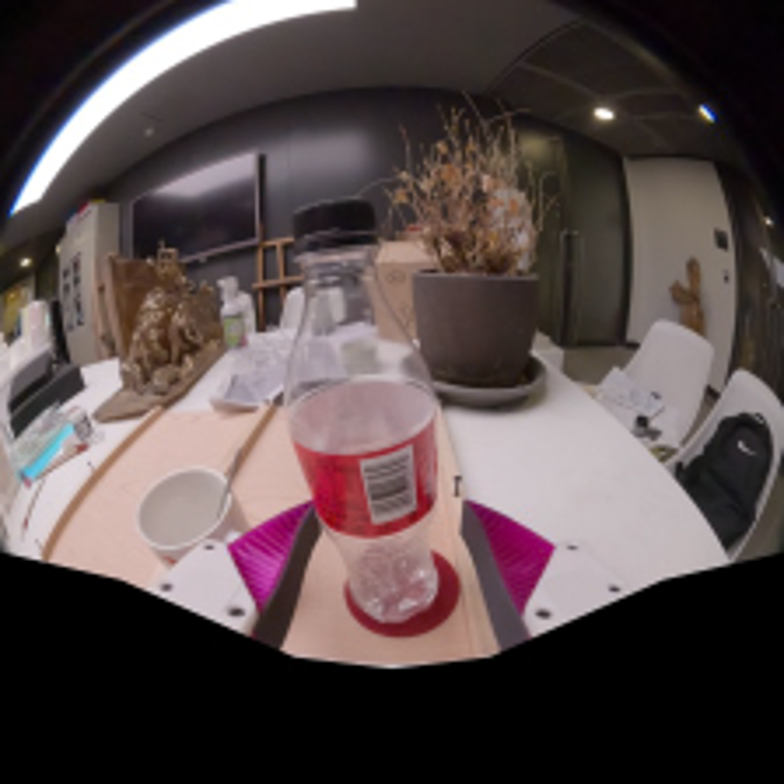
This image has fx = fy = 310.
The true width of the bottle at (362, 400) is 5.5 cm.
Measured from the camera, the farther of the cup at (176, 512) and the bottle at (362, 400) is the cup.
